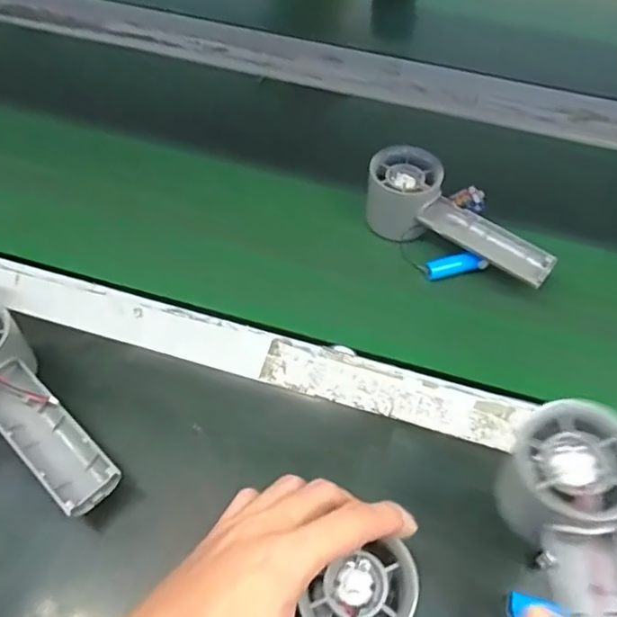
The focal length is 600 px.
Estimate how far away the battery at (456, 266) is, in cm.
48.0
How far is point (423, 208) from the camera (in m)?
0.449
